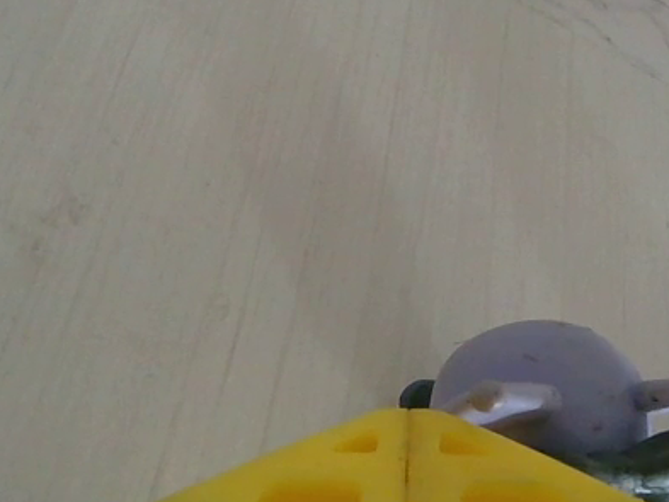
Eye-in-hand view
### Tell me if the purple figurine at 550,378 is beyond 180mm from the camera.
No.

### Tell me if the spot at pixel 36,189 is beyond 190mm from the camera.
No.

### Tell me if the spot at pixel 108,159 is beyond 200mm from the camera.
No.

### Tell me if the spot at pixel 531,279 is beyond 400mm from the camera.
No.

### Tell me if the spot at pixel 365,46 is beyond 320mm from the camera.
No.

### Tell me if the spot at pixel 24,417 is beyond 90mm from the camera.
Yes.

